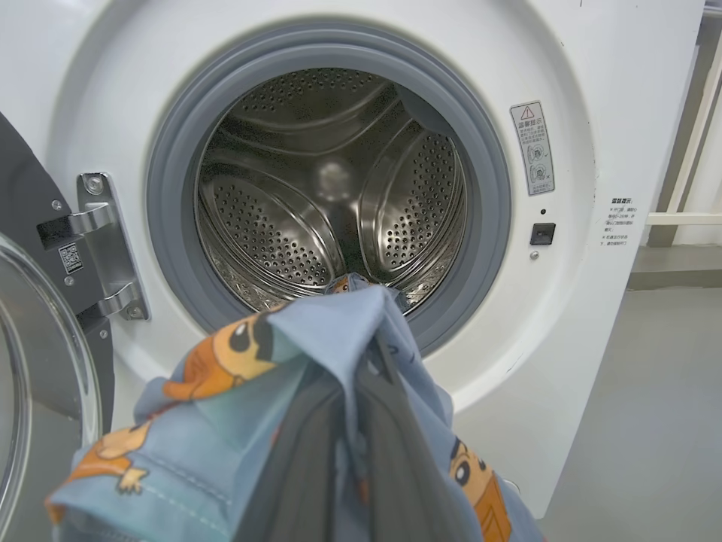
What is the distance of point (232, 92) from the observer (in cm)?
28.3

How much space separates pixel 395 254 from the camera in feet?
2.467

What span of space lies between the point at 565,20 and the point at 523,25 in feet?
0.102

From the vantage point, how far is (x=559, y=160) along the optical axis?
336 millimetres

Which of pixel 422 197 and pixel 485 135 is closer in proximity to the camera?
pixel 485 135

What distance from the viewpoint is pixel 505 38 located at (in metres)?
0.283

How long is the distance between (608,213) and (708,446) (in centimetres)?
64.3

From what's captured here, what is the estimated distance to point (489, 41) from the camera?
285 millimetres

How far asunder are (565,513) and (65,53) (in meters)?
0.810

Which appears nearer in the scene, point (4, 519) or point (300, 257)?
point (4, 519)

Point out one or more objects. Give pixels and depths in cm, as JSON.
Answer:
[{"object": "steel drum", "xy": [331, 189], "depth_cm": 66.1}]

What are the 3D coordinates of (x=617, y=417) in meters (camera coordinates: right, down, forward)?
(0.506, 0.289, 0.727)

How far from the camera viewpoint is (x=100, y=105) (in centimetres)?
28.7

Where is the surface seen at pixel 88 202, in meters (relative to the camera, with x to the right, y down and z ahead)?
(-0.238, -0.059, 0.315)

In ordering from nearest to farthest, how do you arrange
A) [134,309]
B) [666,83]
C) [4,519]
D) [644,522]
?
[4,519], [666,83], [134,309], [644,522]

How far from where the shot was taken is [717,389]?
794 millimetres

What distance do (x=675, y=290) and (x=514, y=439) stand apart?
3.659ft

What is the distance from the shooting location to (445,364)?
16.68 inches
